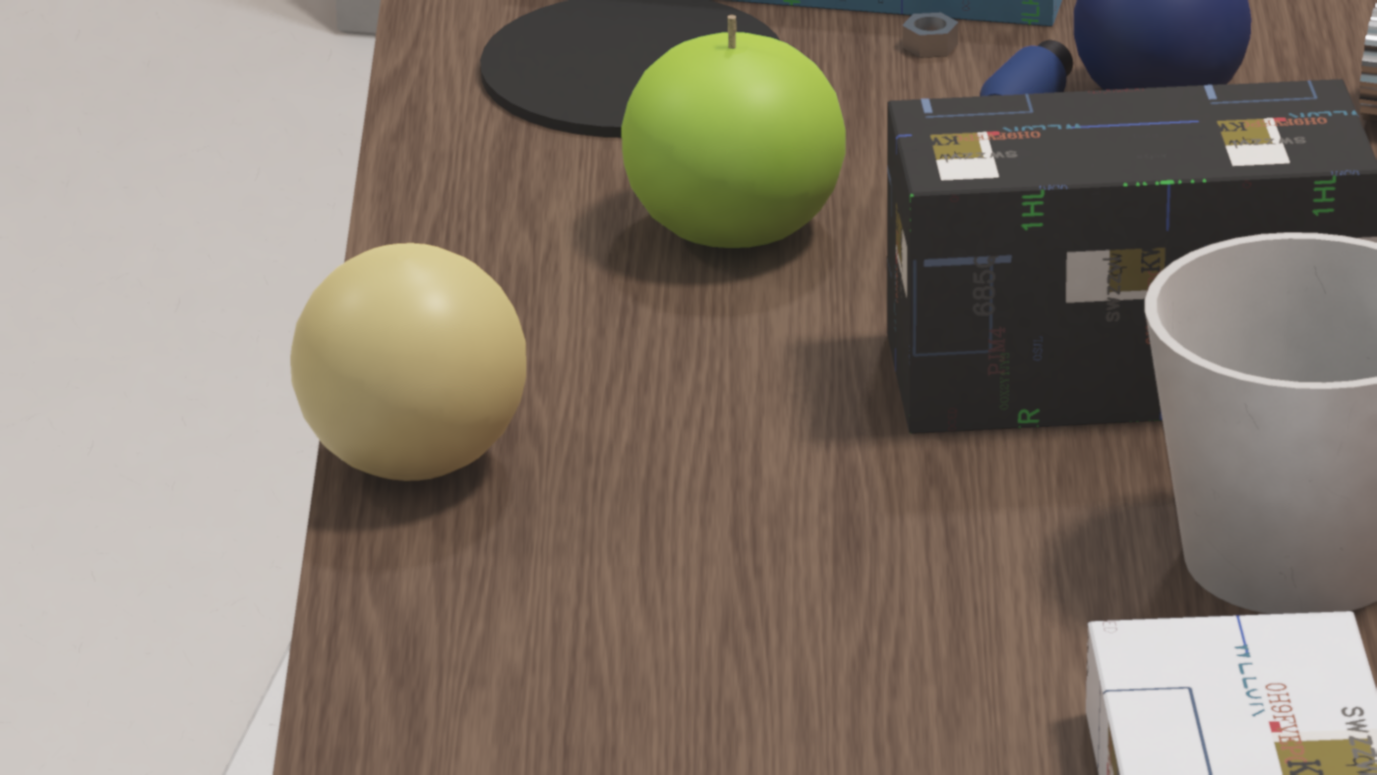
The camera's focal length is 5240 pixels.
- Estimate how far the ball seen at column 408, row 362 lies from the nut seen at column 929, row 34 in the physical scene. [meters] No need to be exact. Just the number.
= 0.3
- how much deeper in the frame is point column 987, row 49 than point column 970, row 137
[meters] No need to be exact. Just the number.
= 0.2
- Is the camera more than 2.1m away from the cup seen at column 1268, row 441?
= Nope
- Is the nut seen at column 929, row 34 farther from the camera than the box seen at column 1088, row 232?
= Yep
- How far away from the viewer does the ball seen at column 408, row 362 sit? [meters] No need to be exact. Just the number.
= 1.4
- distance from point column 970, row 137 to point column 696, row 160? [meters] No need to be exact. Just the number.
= 0.1
